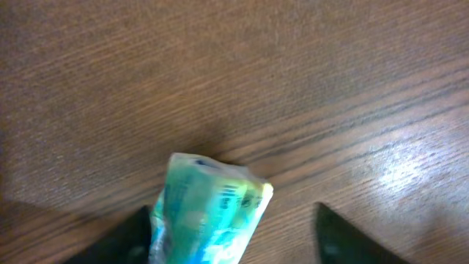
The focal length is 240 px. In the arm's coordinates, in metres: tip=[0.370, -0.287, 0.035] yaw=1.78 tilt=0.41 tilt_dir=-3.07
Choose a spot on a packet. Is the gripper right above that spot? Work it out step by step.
Packet: pixel (210, 205)
Going straight down, the gripper lands at: (232, 212)
Gap right in the picture ~ -0.009 m
Gap up in the picture ~ 0.003 m
Picture right, in the arm's axes = (cos(yaw), sin(yaw)) = (cos(1.78), sin(1.78)) = (-0.208, 0.978)
Picture up, in the arm's axes = (-sin(yaw), cos(yaw)) = (-0.978, -0.208)
Move = gap right * picture right + gap up * picture up = -0.009 * (-0.208, 0.978) + 0.003 * (-0.978, -0.208) = (-0.001, -0.009) m
Goal = tip + move = (0.370, -0.287) + (-0.001, -0.009) = (0.369, -0.296) m
Length of the move = sqrt((-0.001)**2 + (-0.009)**2) = 0.009 m
Lined up (within 0.02 m)? 0.009 < 0.02, so yes
